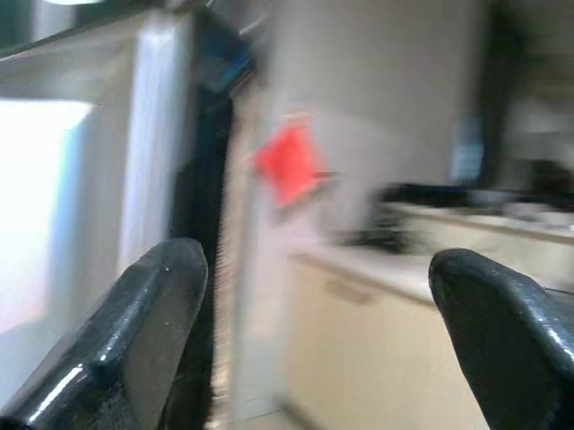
The spot at (475, 344) closer than 3.2 cm to the lens? Reply YES or NO.
=> NO.
How far off is the spot at (482, 382) from whoever took this picture? I need it in centimeters. Leave out the unit.
=> 7.7
Guess how far the spot at (137, 268) is from the lens. I need it in centimeters. Leave out the unit.
=> 7.5
Give the 3D distance separating the spot at (482, 382) and the spot at (137, 268). I need it in centimeters. Leave out the unit.
=> 7.7
What depth does the camera see the spot at (201, 261) at? I need it in centimeters. Leave out the unit.
=> 9.4
